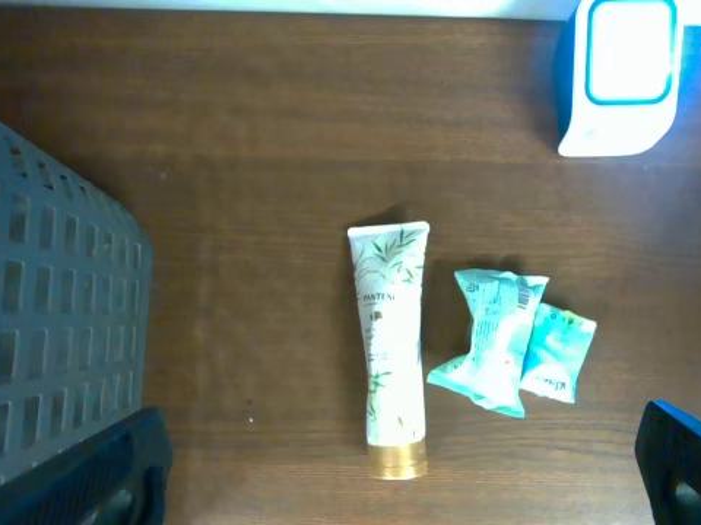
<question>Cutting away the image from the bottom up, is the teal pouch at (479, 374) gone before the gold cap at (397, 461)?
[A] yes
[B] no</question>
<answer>B</answer>
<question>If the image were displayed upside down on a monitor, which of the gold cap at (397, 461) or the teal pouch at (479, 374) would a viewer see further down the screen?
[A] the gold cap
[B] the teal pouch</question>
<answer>B</answer>
